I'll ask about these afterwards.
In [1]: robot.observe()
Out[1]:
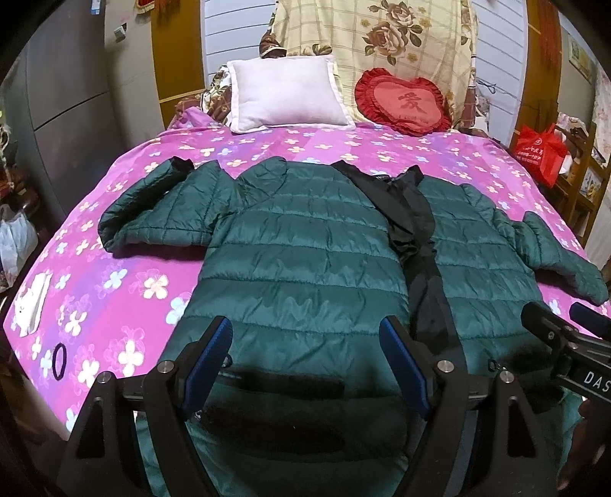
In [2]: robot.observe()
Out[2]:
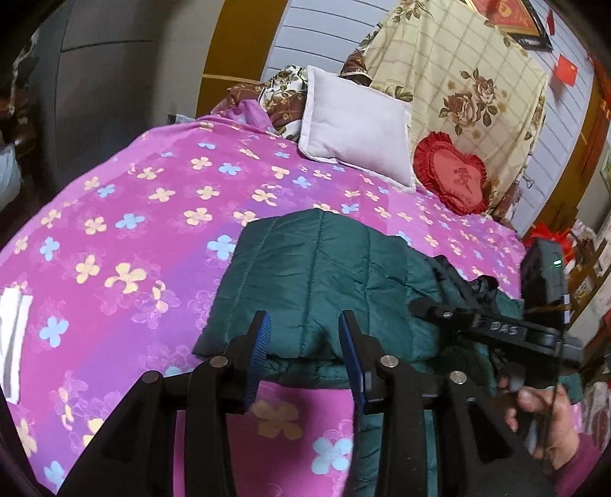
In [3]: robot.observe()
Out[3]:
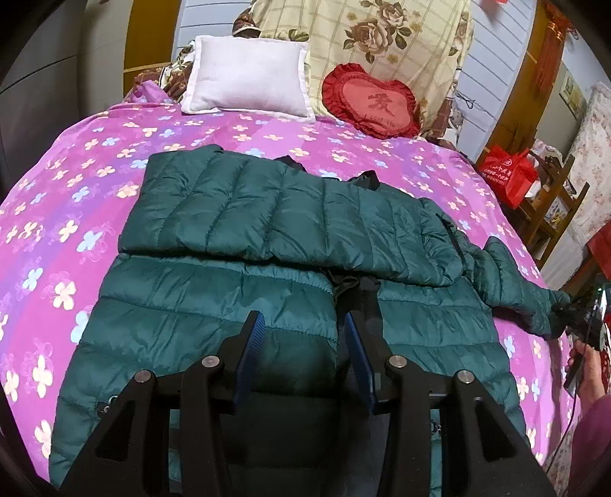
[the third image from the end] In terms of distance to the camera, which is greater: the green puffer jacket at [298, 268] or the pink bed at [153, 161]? pink bed
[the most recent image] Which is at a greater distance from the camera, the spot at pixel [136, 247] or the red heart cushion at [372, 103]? red heart cushion at [372, 103]
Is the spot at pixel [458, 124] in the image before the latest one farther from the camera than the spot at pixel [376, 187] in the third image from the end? yes
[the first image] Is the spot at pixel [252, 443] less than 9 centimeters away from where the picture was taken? no
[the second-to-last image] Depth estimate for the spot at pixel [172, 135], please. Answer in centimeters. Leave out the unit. 40.2
